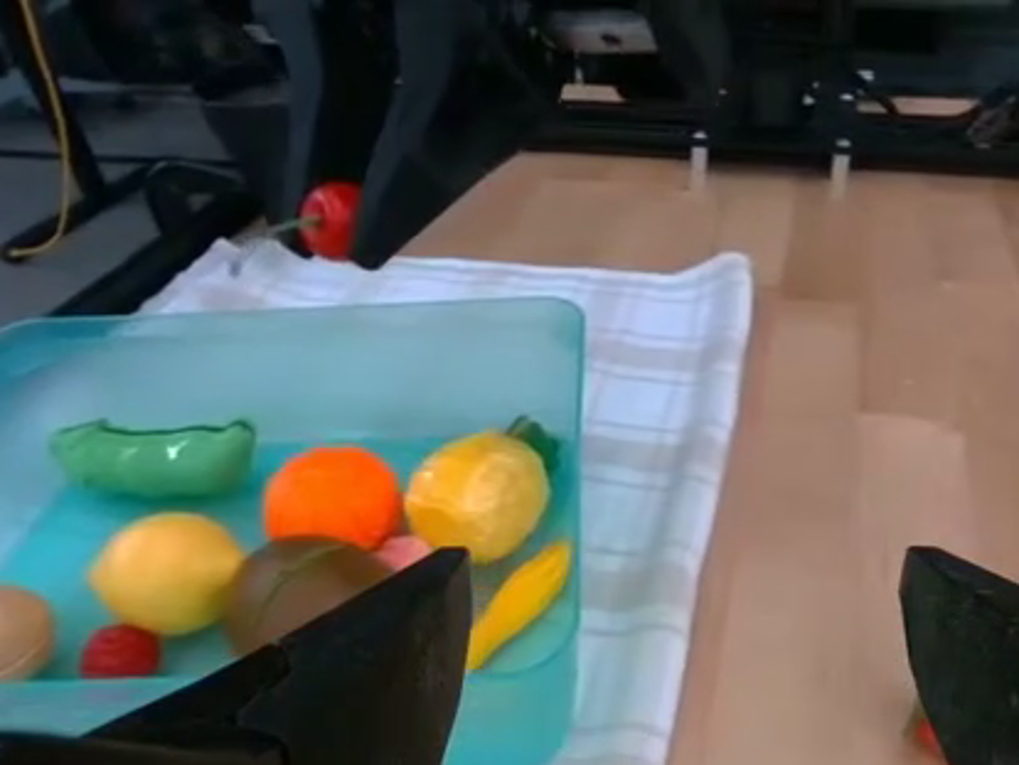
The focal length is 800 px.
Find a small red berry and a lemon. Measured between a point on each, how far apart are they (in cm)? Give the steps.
Small red berry: at (121, 653), depth: about 26.4 cm
Lemon: at (161, 574), depth: about 27.0 cm
Gap across the image: about 2.8 cm
Depth gap = 27.0 - 26.4 = 0.6 cm
Total distance = sqrt(gap across the image^2 + depth gap^2) = sqrt(2.8^2 + 0.6^2) = 2.9 cm
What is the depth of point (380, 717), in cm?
7.9
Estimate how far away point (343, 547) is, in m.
0.27
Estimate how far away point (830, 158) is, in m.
0.60
